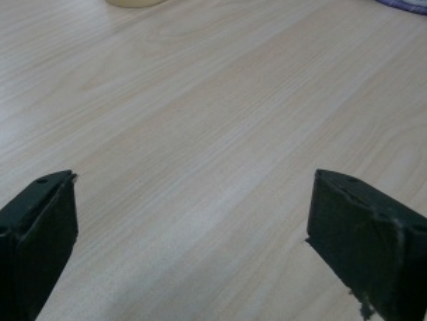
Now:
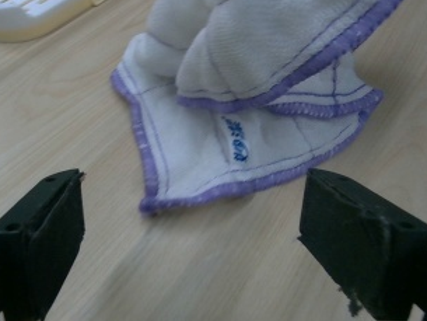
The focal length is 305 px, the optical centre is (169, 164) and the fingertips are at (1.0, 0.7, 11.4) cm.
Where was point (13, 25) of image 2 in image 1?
out of view
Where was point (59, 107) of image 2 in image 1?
[167, 51]
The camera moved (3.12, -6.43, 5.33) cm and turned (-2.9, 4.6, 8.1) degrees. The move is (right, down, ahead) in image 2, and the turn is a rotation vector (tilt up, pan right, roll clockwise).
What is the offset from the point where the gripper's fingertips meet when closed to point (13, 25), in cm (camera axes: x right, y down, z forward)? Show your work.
Match in image 1: out of view, so can't triangulate
Depth ≈ 20.9 cm
Right of the camera = (x − centre x) × depth / focal length = (13 − 169) × 20.9 / 305 = -10.7 cm
Down from the camera = (y − centre y) × depth / focal length = (25 − 164) × 20.9 / 305 = -9.5 cm
Offset = (right, down, depth) − fingertips = (-10.7, -9.5, 20.9) − (1.0, 0.7, 11.4) = (-11.7, -10.2, 9.5) cm
Would closing now pinch that exact spot? no
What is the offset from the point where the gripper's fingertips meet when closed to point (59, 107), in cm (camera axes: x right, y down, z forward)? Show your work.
Match in image 1: (167, 51)
Lens distortion: small
Corrected for the turn = (167, 51) rotated by (2.9, -4.6, -8.1) degrees = (125, 36)
Shift in y = 36 − 107 = -71 px
Pixels from centre = 36 − 164 = -128 px
Depth = (focal length × move down − pixels from centre × move ahead) / shift = (305 × (-6.43) − (-128) × 5.33) / (-71) = (-1961.15 − (-682.24)) / (-71) = -1278.91 / (-71) = 18.0 cm
Right of the camera = (x − centre x) × depth / focal length = (59 − 169) × 18.0 / 305 = -6.5 cm
Down from the camera = (y − centre y) × depth / focal length = (107 − 164) × 18.0 / 305 = -3.4 cm
Offset = (right, down, depth) − fingertips = (-6.5, -3.4, 18.0) − (1.0, 0.7, 11.4) = (-7.5, -4.1, 6.6) cm
Would closing now pinch that exact spot? no
